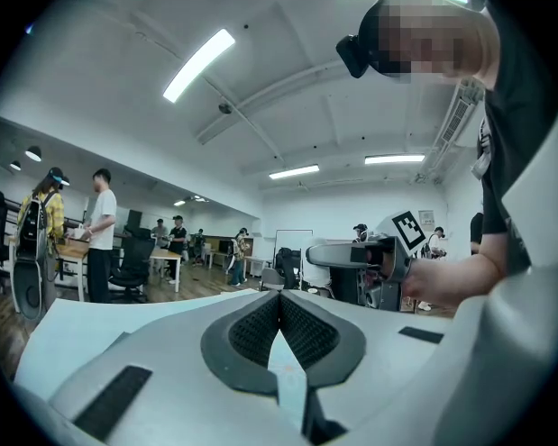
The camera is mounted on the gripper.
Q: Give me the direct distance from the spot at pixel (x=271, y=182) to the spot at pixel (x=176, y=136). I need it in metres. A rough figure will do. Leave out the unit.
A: 3.07
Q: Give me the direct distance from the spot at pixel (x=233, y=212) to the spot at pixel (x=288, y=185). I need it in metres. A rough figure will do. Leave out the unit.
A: 2.62
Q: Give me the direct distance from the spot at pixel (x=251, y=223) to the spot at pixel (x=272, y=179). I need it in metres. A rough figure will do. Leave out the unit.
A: 1.77
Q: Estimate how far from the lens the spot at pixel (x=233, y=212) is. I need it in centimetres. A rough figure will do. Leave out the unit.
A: 544
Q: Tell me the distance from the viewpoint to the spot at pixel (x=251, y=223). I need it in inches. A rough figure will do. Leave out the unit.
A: 195
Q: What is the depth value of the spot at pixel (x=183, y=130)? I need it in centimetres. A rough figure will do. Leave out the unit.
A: 237
